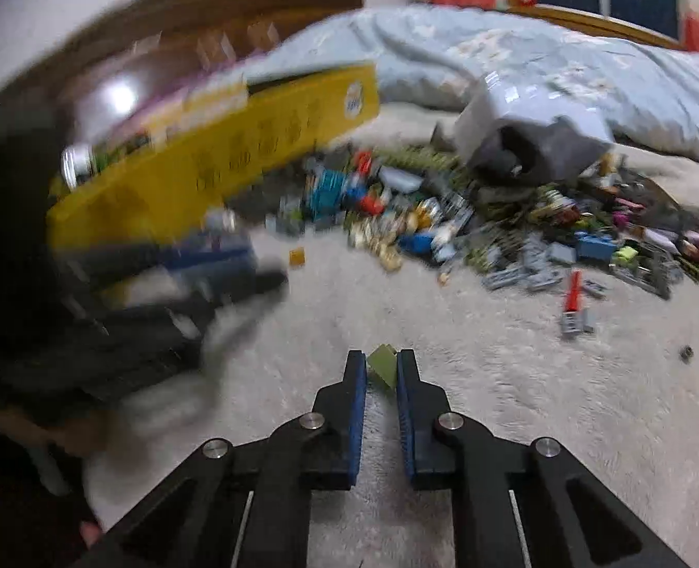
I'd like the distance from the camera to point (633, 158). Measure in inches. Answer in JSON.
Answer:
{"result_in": 9.8}
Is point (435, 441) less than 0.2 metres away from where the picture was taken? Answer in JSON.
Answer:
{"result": true}
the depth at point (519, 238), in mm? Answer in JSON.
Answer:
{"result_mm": 177}
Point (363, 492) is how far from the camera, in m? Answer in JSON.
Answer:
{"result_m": 0.098}
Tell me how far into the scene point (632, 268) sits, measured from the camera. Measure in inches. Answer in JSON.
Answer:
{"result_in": 5.5}
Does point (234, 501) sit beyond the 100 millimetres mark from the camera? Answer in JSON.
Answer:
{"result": false}
